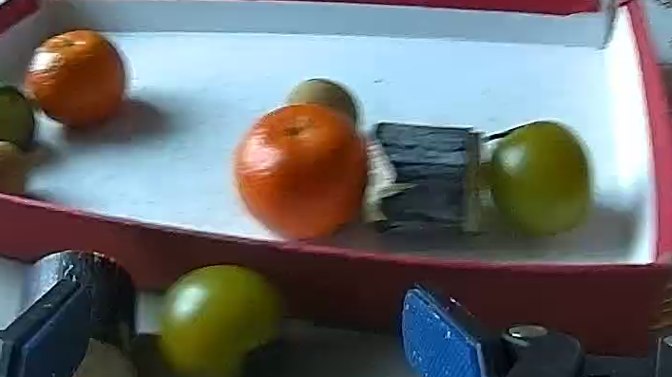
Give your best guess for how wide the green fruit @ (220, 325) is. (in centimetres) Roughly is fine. 3 centimetres
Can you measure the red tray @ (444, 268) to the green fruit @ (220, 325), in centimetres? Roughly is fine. 5 centimetres
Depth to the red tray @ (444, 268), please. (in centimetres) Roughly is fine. 16 centimetres
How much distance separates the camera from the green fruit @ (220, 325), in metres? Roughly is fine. 0.16 metres
